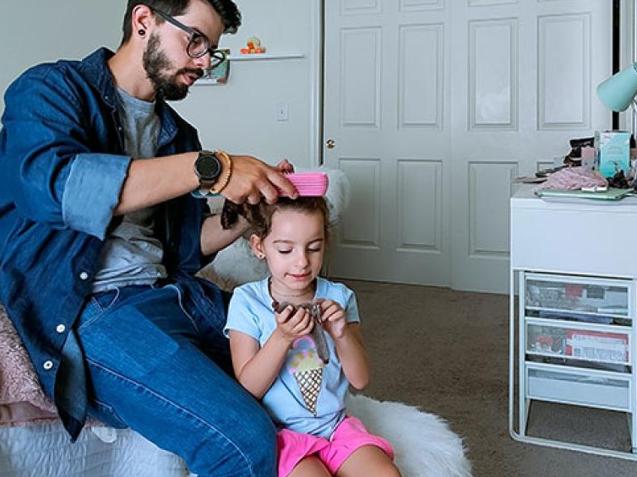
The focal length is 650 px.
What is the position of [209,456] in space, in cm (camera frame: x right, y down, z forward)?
(-16, 31, 96)

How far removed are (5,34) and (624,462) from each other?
351 cm

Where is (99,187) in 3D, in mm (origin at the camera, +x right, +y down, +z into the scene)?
(-331, -78, 984)

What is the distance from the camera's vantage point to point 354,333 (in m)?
1.09

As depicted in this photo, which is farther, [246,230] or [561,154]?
[561,154]

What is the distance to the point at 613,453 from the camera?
192 centimetres

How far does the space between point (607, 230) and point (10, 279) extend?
154 centimetres

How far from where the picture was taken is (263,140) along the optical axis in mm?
4436

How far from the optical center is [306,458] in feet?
3.28

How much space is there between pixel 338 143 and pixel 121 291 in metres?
3.26

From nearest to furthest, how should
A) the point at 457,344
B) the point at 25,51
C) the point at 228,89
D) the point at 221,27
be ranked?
the point at 221,27, the point at 457,344, the point at 25,51, the point at 228,89

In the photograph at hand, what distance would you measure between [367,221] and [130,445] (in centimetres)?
323

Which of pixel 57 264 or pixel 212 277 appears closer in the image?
pixel 57 264

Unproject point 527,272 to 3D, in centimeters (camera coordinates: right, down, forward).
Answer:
(64, 10, 198)

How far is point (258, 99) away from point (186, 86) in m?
3.25

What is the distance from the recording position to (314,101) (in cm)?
422

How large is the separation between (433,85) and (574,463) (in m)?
2.66

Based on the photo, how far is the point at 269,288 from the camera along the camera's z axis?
1151 millimetres

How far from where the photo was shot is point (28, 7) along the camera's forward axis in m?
3.61

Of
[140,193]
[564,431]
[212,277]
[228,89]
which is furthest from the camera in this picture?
[228,89]

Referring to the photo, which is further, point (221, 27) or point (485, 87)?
point (485, 87)

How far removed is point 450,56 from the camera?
3.91 metres

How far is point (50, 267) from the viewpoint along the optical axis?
1.05 meters
